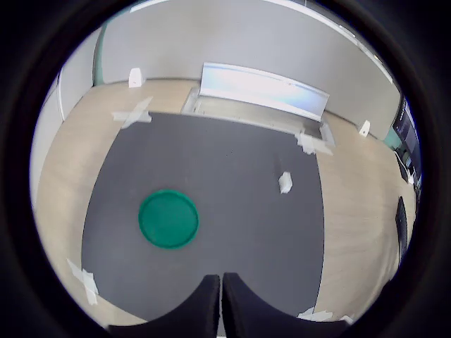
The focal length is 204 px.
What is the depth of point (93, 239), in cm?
21.3
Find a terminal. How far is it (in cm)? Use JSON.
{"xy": [284, 182], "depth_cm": 29.4}
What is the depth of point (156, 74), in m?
0.411
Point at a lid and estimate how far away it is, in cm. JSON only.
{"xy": [167, 218], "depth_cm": 25.6}
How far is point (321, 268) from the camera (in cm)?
24.0
